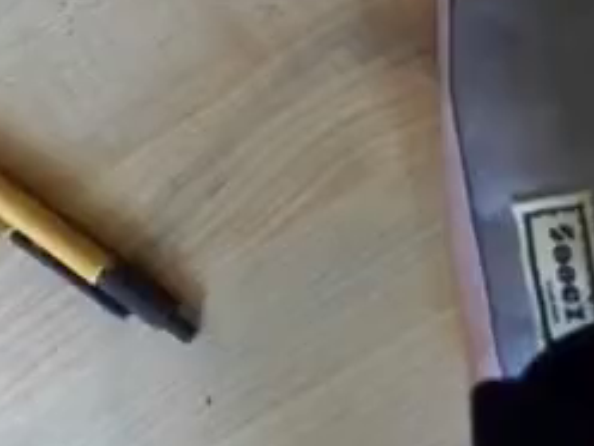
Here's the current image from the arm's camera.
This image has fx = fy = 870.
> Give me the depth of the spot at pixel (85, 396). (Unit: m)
0.297 meters
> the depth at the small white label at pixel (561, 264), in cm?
21.4 centimeters
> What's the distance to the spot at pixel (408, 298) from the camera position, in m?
0.268 meters
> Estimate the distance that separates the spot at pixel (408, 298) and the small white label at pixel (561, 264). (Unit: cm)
6.4 centimeters
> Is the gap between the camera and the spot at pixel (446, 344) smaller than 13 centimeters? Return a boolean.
false
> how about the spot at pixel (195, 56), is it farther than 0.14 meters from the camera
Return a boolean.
true
